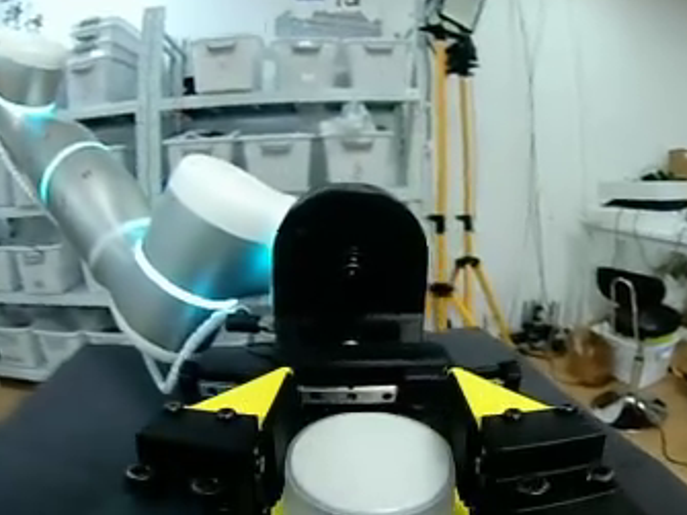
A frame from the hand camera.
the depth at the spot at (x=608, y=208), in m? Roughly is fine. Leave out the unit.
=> 1.94
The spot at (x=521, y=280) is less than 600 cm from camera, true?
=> Yep
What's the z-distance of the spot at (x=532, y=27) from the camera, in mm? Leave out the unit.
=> 2175
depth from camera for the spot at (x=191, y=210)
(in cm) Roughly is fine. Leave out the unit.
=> 30
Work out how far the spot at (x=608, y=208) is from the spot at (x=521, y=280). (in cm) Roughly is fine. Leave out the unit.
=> 69
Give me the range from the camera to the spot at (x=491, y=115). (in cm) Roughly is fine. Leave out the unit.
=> 225
